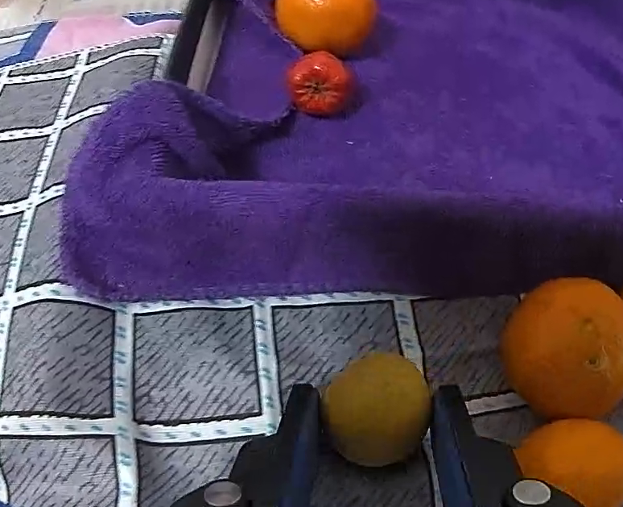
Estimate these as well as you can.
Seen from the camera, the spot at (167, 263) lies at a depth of 0.129 m.
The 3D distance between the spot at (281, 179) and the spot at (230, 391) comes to 0.071 m.
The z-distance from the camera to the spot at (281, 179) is 0.163 m.
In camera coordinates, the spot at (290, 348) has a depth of 0.136 m.
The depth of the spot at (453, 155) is 0.177 m.
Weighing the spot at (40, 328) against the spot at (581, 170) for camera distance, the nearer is the spot at (40, 328).
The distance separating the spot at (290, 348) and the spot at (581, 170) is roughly 0.139 m.
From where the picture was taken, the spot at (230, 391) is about 0.127 m away.
